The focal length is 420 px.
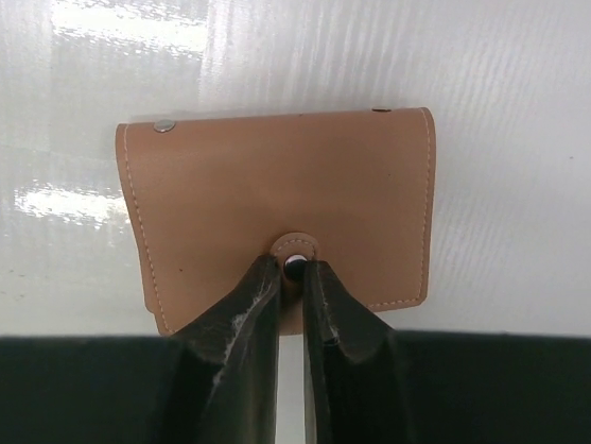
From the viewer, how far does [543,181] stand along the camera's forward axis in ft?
0.570

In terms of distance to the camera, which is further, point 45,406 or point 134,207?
point 134,207

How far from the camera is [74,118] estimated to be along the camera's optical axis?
0.464 feet

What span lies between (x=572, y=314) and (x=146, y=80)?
217 mm

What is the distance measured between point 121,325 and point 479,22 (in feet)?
0.593

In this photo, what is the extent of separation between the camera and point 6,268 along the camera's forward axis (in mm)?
153

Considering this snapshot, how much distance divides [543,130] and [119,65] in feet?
0.543

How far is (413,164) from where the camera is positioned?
0.451 ft

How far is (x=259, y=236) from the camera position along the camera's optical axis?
138 mm

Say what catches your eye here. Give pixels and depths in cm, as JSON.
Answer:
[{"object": "card holder", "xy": [281, 206], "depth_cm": 13.5}]

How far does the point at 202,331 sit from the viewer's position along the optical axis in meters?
0.080

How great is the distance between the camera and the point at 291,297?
0.137 m

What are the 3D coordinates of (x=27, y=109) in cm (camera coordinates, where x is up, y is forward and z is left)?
(3.8, 13.9, 9.0)

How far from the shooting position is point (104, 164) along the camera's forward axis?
14.7cm

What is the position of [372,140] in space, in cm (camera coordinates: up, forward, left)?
(2.6, 13.3, -2.6)

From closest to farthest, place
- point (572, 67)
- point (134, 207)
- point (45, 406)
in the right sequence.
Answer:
point (45, 406) < point (134, 207) < point (572, 67)

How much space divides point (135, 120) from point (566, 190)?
17.9 centimetres
